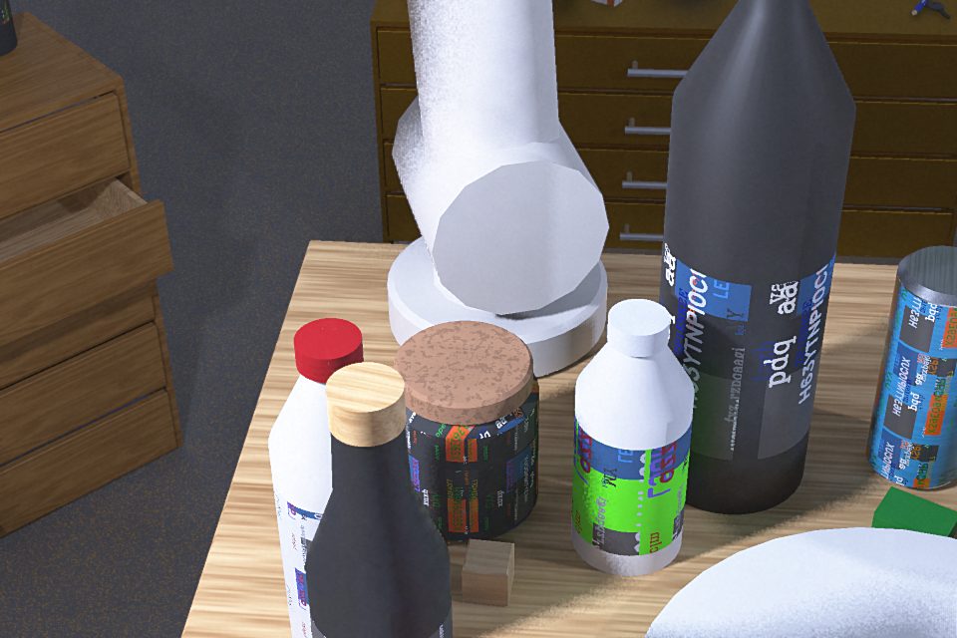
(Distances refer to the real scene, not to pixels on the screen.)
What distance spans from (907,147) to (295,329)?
1.583m

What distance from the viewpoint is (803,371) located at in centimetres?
82.8

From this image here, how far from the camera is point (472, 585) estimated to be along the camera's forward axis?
2.677ft

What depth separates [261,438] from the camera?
931 mm

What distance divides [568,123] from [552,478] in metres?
1.554

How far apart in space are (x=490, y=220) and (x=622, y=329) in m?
0.165

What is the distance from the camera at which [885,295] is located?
3.399 ft

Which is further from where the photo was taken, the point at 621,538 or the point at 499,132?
the point at 499,132

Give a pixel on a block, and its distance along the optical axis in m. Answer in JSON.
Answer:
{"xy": [914, 514], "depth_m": 0.854}

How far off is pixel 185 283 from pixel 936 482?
1923 mm

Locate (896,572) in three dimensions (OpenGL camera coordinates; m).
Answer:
(0.216, -0.131, -0.821)

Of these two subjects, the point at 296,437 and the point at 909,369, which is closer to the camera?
the point at 296,437

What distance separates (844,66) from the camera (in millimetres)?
2308

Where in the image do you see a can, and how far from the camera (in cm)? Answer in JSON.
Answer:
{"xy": [918, 376], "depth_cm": 83.9}

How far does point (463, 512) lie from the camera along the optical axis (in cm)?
83.9

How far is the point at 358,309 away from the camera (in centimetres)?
103.2

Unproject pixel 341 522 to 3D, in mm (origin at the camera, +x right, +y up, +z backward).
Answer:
(-54, -80, -627)

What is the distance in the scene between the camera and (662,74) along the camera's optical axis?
230.1cm

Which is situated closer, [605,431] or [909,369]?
[605,431]
